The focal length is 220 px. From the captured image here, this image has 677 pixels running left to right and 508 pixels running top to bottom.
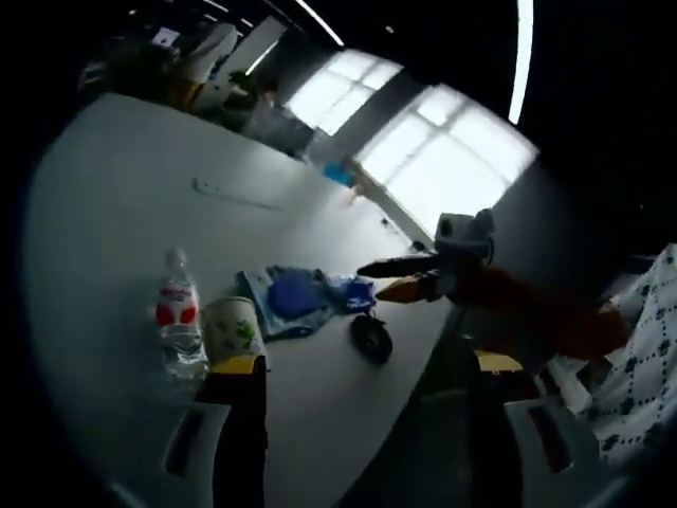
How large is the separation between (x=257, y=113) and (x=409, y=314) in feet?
5.291

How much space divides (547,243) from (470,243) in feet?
7.984

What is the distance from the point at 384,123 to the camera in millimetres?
2641

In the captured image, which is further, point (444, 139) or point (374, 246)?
point (444, 139)

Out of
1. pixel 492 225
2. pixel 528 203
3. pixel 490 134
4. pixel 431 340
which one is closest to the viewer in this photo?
pixel 492 225

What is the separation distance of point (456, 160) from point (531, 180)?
0.946 metres

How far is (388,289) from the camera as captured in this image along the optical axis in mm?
245

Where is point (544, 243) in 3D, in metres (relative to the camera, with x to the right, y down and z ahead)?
(1.985, -0.178, 1.830)

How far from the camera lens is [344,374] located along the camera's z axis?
1.082ft

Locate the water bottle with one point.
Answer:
(180, 318)

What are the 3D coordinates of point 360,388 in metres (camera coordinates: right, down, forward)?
(-0.001, 0.210, 0.324)

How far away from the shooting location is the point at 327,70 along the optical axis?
304.5cm

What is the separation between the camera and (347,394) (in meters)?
0.299

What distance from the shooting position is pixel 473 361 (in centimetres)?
9.6

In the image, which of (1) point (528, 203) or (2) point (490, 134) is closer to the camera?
(1) point (528, 203)

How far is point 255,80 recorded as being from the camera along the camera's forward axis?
7.104ft

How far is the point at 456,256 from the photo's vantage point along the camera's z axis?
286mm

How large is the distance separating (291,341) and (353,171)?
2.826 meters
